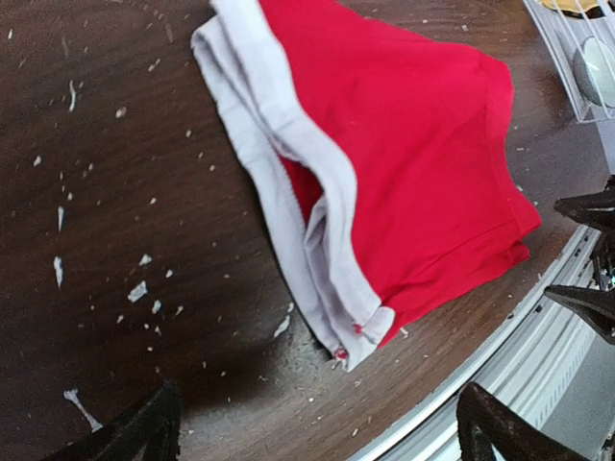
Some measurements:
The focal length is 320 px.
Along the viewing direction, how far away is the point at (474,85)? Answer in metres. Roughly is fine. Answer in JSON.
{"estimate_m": 0.20}
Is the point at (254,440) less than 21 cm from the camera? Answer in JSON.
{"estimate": true}
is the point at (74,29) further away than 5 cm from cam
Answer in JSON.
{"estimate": true}
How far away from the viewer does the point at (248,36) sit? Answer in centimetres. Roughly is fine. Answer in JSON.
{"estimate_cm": 13}
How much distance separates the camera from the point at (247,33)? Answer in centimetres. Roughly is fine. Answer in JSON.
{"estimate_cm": 13}
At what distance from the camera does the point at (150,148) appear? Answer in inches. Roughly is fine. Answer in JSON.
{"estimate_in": 5}
